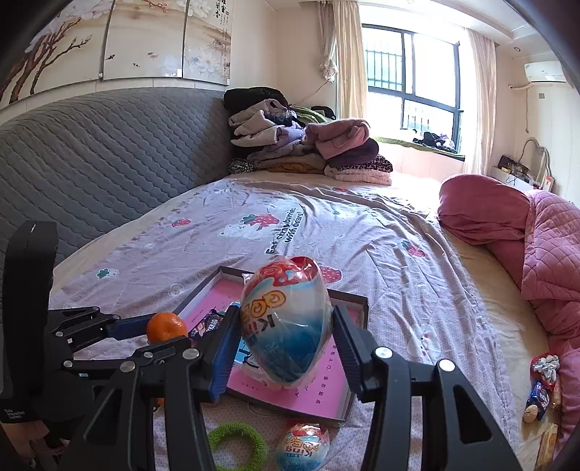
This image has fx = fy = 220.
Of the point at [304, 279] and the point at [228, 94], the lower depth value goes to the point at [304, 279].
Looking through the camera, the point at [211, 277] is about 0.425 m away.
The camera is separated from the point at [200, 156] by 1.070 m.
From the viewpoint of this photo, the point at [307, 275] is 0.106 m away.
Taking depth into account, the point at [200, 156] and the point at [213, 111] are 0.353 m apart.
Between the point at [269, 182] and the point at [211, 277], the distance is 0.631 m.
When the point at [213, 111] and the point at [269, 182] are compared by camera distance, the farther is the point at [213, 111].
